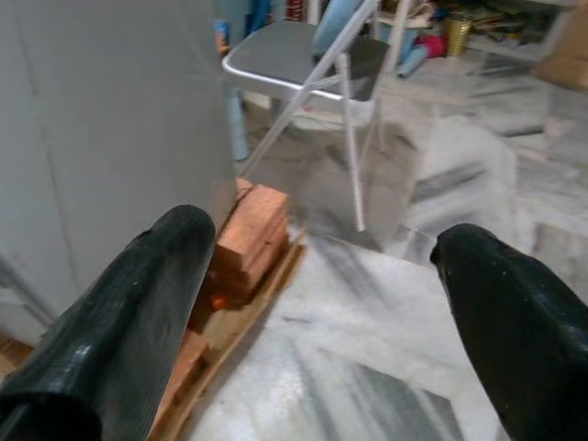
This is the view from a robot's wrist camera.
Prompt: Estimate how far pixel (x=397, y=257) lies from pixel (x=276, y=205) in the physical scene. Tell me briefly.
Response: approx 38.0cm

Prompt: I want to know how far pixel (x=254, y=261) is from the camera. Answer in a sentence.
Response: That's 83.9cm.

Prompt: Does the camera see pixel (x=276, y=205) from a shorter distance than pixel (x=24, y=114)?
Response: No

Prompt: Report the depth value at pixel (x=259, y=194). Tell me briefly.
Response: About 89.0cm from the camera.

